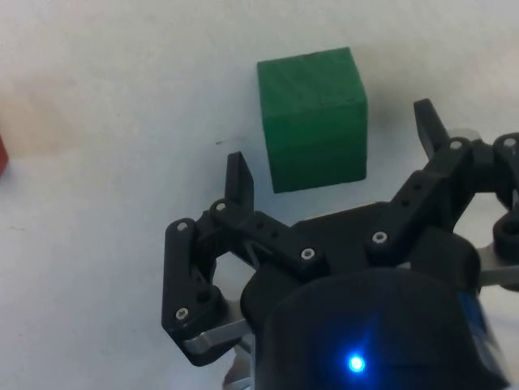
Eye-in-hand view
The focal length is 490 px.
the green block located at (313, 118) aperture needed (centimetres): 4.7
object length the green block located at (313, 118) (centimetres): 6.7
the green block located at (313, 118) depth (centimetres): 22.3
